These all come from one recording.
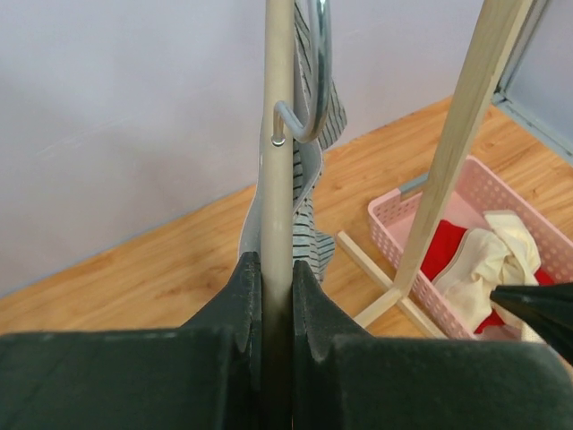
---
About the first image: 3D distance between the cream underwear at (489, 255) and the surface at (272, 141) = 476 mm
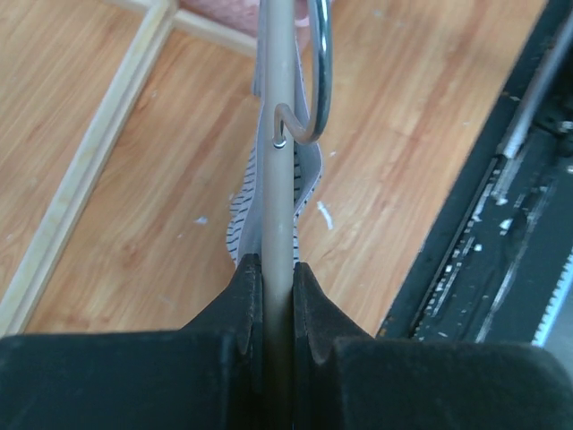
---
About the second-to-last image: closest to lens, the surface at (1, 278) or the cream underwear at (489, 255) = the cream underwear at (489, 255)
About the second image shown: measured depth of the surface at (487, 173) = 450 mm
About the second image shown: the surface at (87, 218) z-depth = 416 mm
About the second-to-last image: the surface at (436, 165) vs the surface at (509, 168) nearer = the surface at (436, 165)
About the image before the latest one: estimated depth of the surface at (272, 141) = 122 mm
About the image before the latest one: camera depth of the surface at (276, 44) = 128 mm
